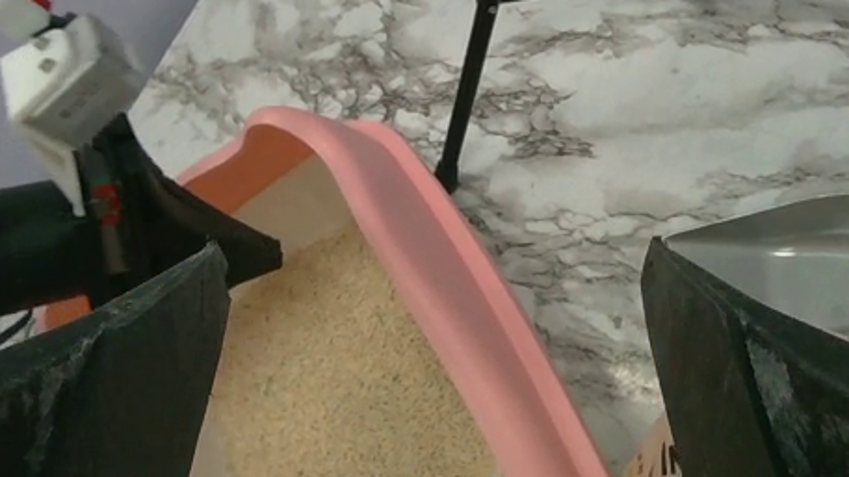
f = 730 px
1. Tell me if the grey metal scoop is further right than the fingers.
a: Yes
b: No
a: Yes
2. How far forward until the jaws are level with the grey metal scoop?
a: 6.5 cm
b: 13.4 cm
b: 13.4 cm
